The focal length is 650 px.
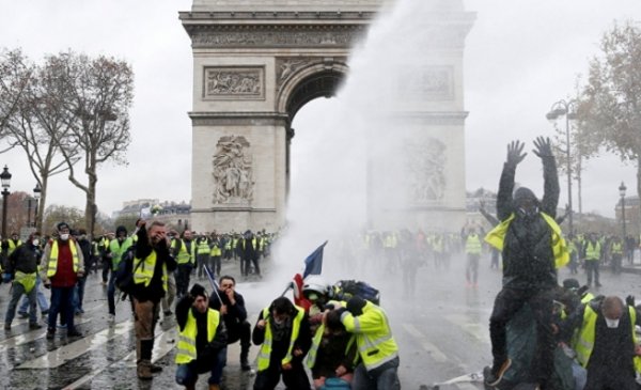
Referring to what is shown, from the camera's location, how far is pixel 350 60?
3291cm

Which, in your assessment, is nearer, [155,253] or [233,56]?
[155,253]

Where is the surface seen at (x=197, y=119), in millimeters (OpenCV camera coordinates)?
(-6282, -3862, 33125)

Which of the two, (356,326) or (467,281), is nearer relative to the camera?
(356,326)

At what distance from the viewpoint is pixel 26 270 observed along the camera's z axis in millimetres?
11031

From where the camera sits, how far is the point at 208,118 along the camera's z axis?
33.1 meters

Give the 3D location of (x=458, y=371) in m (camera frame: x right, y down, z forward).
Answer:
(1.52, 1.93, 7.13)

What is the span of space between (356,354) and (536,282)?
1.61m

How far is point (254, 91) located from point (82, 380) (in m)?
27.9

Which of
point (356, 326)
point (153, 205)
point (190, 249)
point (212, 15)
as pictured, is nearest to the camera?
point (356, 326)

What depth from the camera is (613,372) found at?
5.52m

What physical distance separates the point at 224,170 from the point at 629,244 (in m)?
20.0

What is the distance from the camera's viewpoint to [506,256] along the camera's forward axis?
18.3 ft

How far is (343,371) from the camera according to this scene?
5219mm

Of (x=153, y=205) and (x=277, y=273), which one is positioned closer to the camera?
(x=153, y=205)

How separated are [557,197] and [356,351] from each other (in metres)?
2.21

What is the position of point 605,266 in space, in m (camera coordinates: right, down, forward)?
(11.92, 3.00, 27.23)

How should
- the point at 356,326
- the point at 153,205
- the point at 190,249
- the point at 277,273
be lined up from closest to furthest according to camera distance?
the point at 356,326, the point at 153,205, the point at 190,249, the point at 277,273

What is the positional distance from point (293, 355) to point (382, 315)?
34.0 inches

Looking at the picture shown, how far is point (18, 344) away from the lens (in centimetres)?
930

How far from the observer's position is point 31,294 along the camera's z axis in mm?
11234

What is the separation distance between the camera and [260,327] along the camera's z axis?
18.4 ft

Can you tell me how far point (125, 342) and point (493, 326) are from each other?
588 cm
